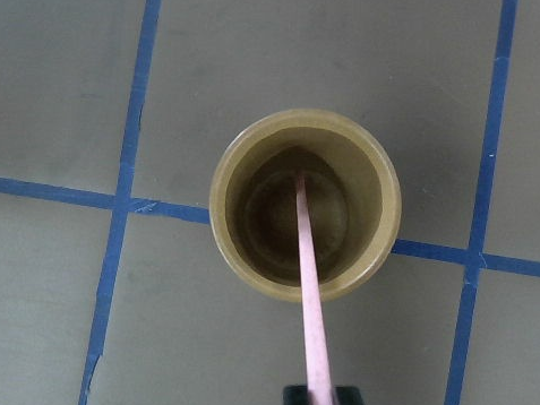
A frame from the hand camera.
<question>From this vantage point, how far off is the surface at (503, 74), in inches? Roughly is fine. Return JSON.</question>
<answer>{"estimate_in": 14}</answer>
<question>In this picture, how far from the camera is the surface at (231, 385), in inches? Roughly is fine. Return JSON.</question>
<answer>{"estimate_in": 13}</answer>
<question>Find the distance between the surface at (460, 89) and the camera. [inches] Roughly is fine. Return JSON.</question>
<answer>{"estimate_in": 14}</answer>
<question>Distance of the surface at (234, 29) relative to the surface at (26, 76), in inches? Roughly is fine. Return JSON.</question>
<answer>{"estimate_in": 6}</answer>
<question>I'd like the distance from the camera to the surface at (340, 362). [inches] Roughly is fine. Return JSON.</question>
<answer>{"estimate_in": 13}</answer>
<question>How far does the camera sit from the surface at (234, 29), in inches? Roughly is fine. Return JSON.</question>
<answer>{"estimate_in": 14}</answer>
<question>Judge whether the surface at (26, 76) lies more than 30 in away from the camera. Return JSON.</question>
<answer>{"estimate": false}</answer>
